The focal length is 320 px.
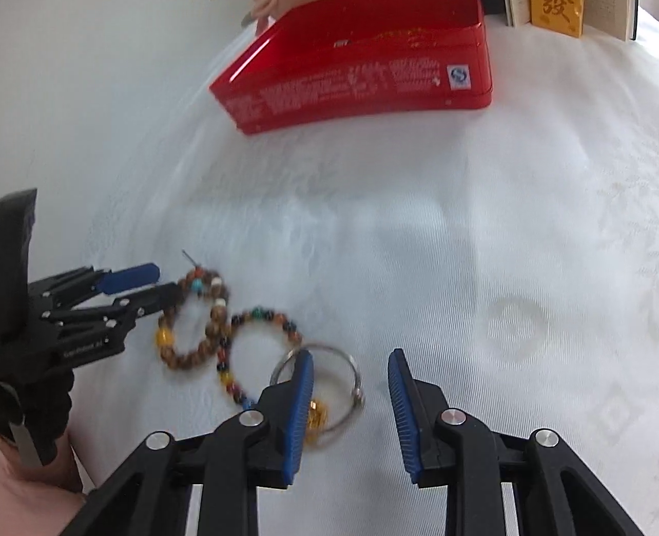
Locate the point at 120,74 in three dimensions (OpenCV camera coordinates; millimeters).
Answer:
(-767, -701, 787)

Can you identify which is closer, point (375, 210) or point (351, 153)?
point (375, 210)

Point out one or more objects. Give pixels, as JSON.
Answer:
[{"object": "thin silver metal ring", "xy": [344, 364]}]

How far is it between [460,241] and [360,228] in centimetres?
6.0

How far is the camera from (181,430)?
0.172 m

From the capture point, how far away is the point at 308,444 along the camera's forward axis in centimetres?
13.9

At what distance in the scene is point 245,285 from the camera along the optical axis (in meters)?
0.205

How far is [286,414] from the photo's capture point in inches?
3.18

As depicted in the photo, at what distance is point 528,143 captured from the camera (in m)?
0.165

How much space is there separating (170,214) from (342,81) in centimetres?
21.5

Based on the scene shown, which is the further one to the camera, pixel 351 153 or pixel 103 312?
pixel 351 153

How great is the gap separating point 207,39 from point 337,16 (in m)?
1.051

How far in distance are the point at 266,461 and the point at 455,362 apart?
0.098m

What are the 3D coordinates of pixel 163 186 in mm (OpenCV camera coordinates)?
(-207, -102, 345)

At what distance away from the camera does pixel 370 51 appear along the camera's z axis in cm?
18.4

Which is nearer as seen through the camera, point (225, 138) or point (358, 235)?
point (358, 235)

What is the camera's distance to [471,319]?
13.5cm

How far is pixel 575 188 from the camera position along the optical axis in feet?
0.451
